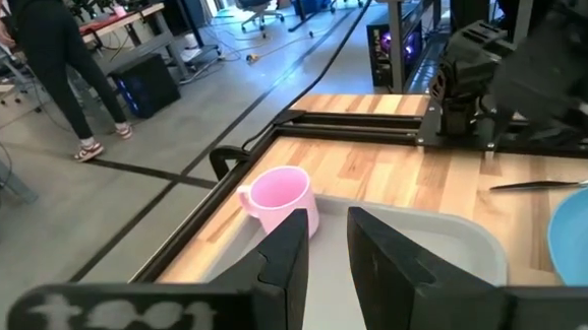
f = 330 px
Prompt: depth from camera for point (328,51)
Give it in metres.
Response: roughly 3.75 metres

Prompt: Of point (135,199) and point (377,186), which is a longer way from the camera?
Response: point (135,199)

Prompt: Which of these is closer to the viewer: point (251,90) or point (56,91)?
Response: point (56,91)

